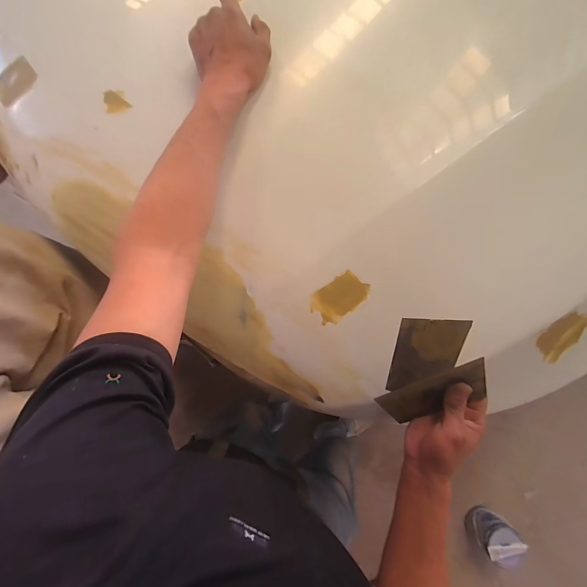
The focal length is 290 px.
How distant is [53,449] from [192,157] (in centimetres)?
30.4

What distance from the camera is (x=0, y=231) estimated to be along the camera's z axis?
18.04 inches

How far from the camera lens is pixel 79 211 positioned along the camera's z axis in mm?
462

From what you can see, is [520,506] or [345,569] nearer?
[345,569]

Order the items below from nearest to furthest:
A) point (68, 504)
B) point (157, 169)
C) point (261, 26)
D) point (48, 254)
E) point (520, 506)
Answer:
point (68, 504), point (157, 169), point (261, 26), point (48, 254), point (520, 506)

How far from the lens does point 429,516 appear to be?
37.4 cm

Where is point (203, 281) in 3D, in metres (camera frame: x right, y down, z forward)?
(-0.138, -0.018, 0.446)

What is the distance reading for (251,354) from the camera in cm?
45.6

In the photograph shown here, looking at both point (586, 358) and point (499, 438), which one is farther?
point (499, 438)

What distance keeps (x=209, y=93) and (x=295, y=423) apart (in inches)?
52.09

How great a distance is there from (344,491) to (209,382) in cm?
64.4

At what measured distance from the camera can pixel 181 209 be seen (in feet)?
1.059

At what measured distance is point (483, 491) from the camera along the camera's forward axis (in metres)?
1.488

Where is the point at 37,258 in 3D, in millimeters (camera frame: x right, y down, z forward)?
(-408, -56, 467)

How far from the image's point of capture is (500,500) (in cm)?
145.5

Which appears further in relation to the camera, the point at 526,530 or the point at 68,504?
the point at 526,530

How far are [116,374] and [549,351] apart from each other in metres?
0.546

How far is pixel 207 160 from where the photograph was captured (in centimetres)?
35.9

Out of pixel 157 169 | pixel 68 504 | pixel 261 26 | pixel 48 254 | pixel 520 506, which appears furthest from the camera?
pixel 520 506

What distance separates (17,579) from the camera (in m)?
0.141

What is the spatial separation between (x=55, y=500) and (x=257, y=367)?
305mm

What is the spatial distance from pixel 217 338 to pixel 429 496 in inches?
14.17

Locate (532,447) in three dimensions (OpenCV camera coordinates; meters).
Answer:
(1.165, 0.751, 1.432)
